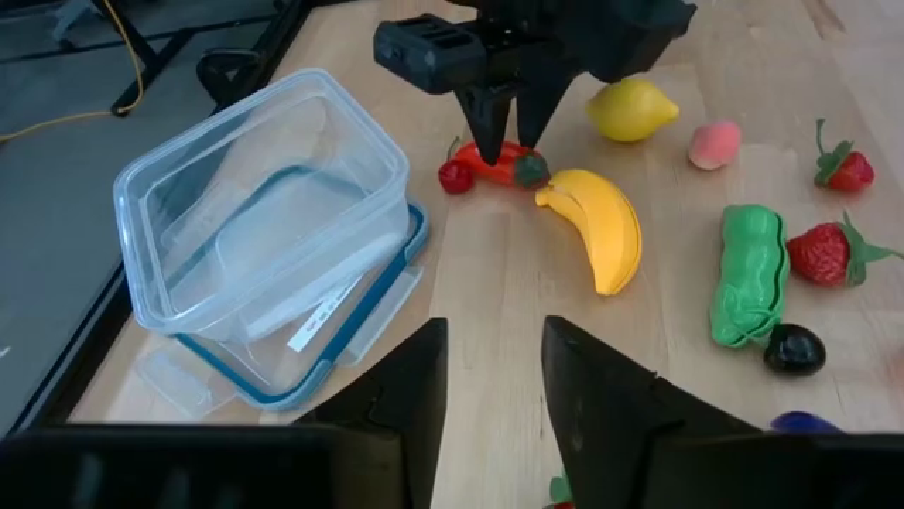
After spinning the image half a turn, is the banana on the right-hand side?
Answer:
no
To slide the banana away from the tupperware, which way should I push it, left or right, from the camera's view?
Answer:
right
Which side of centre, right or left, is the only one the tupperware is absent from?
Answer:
right
